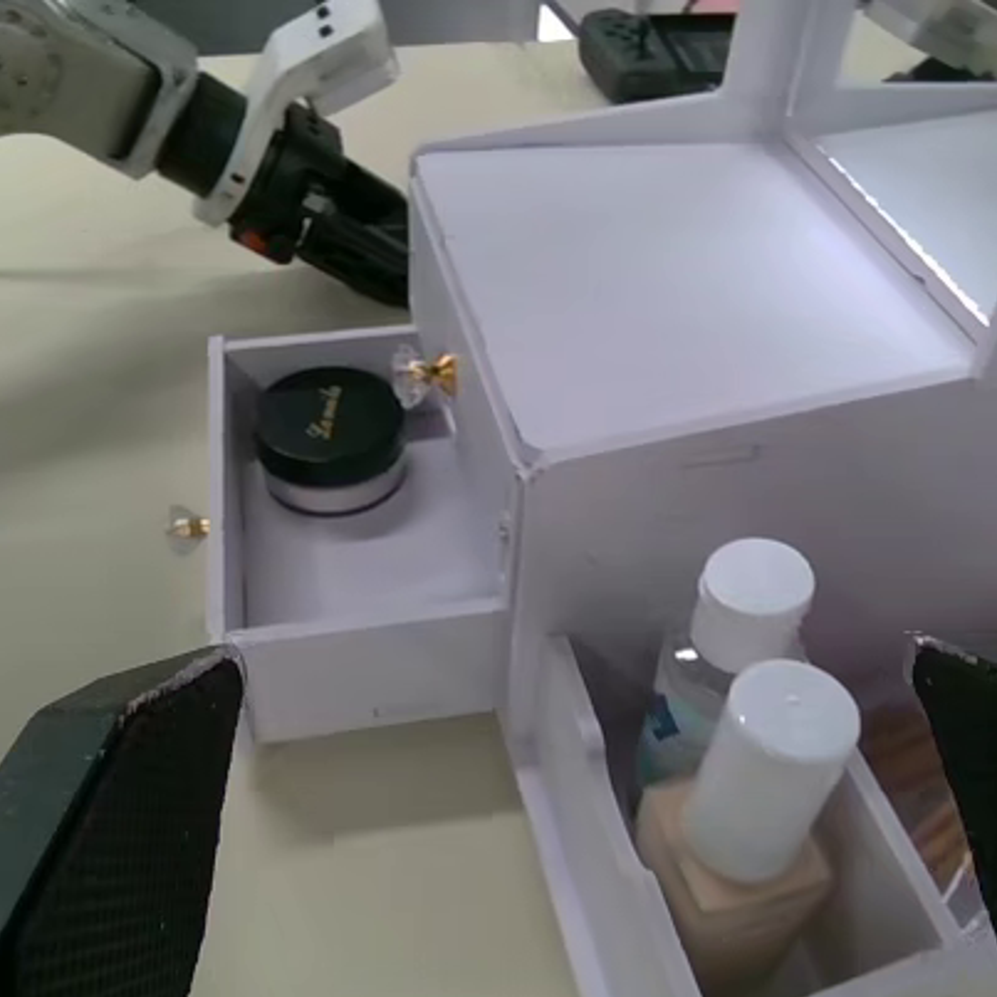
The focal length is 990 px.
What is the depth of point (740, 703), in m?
0.181
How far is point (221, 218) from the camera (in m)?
0.433
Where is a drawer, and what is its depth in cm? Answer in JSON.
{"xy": [357, 641], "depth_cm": 27.2}
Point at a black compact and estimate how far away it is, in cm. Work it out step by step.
Location: (330, 421)
Opposite edges: (256, 441), (404, 441)
Span in pixels = 404 - 256 = 148 px
True span ≈ 5.1 cm
Depth = focal length * true span / span in pixels = 990 * 5.1 / 148 = 34.1 cm
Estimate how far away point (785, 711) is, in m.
0.179
